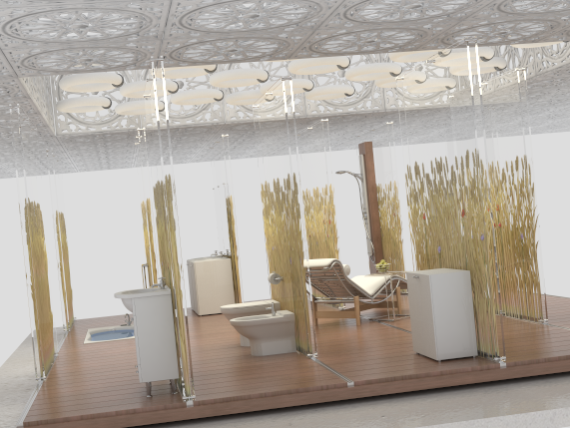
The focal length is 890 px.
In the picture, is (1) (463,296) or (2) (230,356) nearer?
(1) (463,296)

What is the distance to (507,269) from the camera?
9.67 meters

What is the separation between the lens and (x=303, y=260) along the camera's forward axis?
828cm

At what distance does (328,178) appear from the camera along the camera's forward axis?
12.2 meters

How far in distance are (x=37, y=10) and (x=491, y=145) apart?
18.5 ft

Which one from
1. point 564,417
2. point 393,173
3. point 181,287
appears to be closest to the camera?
point 564,417

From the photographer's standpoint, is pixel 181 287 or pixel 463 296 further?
pixel 463 296

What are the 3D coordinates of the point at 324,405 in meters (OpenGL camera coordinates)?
(0.31, -1.48, -6.84)

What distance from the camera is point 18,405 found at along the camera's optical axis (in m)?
7.95

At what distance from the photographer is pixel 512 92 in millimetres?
9191

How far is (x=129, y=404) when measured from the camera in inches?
264

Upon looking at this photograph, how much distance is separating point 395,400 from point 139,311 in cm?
210

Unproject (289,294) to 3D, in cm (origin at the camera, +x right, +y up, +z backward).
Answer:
(5, -80, -874)

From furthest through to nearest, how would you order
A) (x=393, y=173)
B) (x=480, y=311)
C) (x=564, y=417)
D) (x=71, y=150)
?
(x=71, y=150) > (x=393, y=173) > (x=480, y=311) > (x=564, y=417)

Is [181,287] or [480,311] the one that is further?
[480,311]

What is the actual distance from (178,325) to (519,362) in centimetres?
274

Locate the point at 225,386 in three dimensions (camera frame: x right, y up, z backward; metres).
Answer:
(-0.48, -1.39, -7.11)

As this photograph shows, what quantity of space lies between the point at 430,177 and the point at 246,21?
2.46 meters

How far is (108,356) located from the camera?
947cm

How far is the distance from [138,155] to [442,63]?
5288 mm

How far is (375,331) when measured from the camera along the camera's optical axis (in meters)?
9.57

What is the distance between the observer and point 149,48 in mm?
7213

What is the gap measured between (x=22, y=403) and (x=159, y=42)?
3569 millimetres
